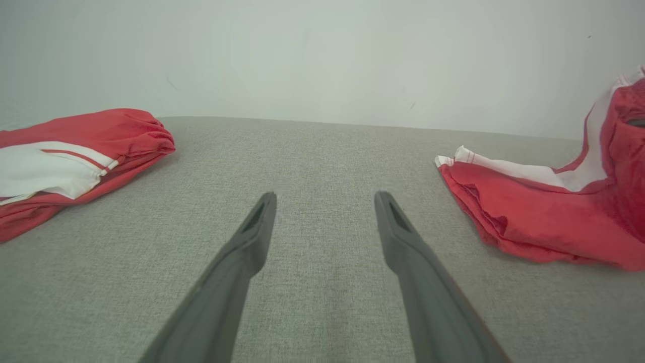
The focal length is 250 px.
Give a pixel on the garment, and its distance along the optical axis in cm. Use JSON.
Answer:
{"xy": [534, 221], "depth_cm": 21.8}

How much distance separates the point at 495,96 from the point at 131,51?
0.88 m

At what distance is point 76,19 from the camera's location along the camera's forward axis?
495 millimetres

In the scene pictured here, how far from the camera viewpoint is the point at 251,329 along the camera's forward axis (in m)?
0.16

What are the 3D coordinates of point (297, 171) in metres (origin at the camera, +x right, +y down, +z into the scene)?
(-0.030, -0.025, 0.296)

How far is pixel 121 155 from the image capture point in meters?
0.25

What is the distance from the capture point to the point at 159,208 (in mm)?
239

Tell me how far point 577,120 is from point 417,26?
536 millimetres

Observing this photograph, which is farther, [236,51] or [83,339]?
[236,51]

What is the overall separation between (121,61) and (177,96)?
0.452ft

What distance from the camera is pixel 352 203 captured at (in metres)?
0.26

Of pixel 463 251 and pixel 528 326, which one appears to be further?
pixel 463 251

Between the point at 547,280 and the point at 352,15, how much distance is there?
56.4cm

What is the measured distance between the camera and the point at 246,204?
247 mm

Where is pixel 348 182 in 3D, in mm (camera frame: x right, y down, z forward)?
(31, -12, 283)

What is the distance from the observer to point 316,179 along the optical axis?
284 millimetres

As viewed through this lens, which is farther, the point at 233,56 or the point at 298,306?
the point at 233,56

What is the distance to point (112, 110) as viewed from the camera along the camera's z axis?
27.1cm
